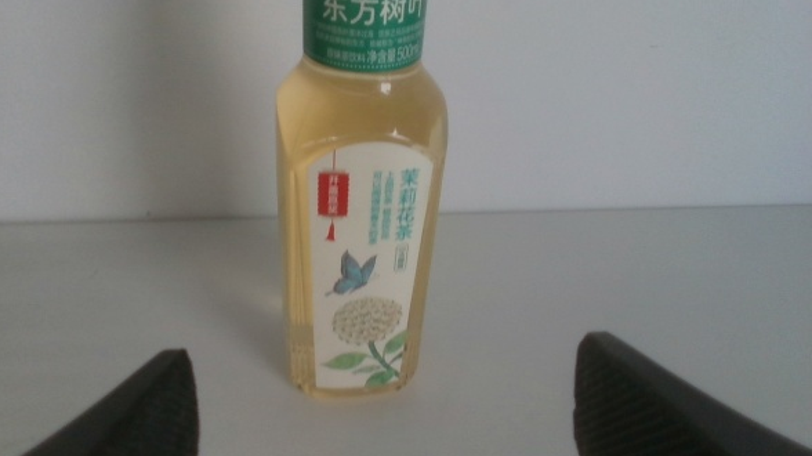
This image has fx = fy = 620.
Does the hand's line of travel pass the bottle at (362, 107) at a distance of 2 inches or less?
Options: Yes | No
Yes
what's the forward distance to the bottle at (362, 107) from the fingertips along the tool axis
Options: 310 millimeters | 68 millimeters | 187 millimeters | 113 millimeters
113 millimeters
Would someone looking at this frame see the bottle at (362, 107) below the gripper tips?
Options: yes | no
no
